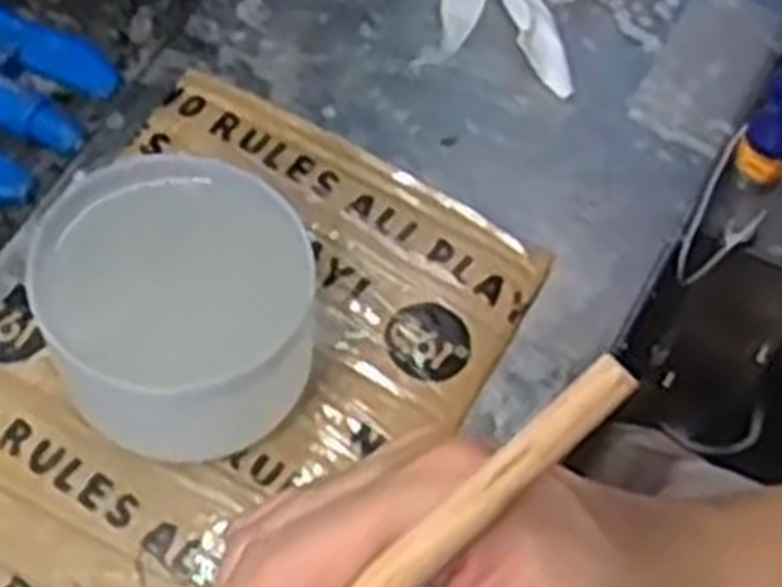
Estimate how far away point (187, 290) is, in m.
0.41
